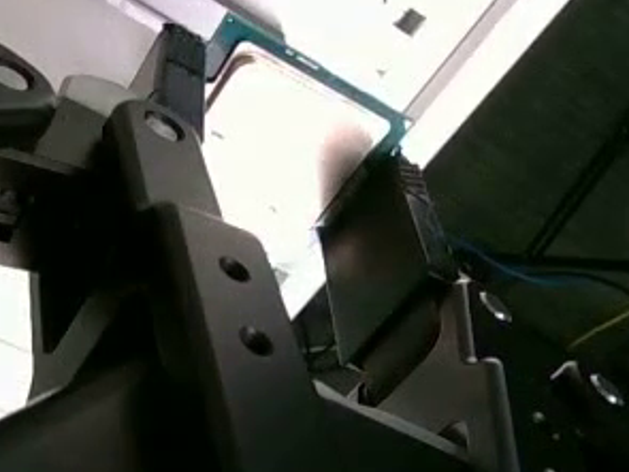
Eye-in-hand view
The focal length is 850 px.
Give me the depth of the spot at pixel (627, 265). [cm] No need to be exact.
116 cm
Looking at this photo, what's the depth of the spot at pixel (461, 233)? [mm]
1375 mm
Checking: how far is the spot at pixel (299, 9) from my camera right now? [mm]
283 mm
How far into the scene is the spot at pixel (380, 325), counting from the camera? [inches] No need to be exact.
5 in
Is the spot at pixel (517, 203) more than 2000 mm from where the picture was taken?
no
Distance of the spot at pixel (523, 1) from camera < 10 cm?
no
